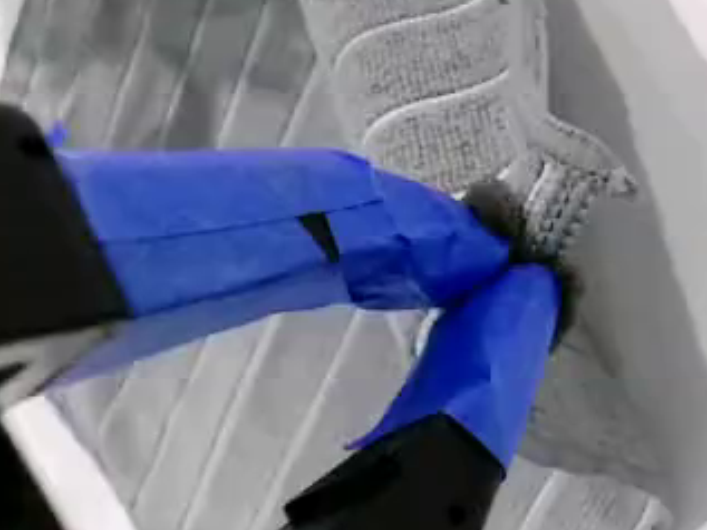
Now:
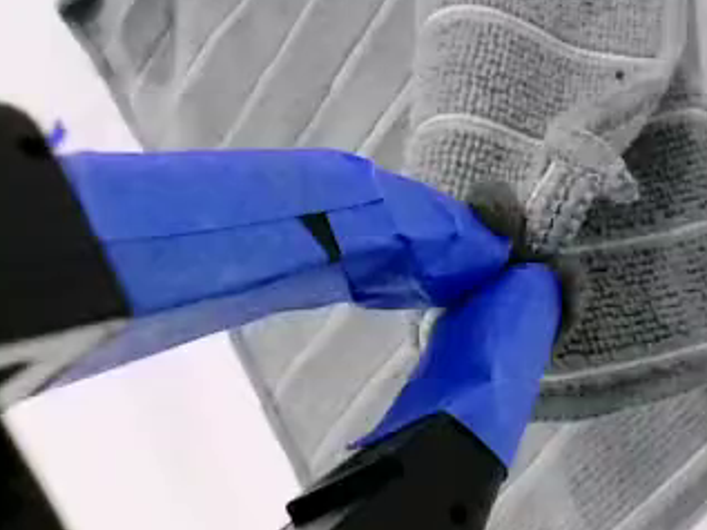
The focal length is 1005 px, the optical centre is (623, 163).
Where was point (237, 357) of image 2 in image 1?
out of view
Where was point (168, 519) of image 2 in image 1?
out of view
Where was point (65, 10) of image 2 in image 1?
out of view
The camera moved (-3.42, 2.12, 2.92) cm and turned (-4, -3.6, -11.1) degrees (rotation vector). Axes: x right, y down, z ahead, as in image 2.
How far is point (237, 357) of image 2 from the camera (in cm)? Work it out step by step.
Same point in image 1: out of view, so can't triangulate
Depth by eye ~ 31.0 cm
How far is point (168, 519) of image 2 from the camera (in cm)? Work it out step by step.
Same point in image 1: out of view, so can't triangulate
Depth by eye ~ 33.5 cm
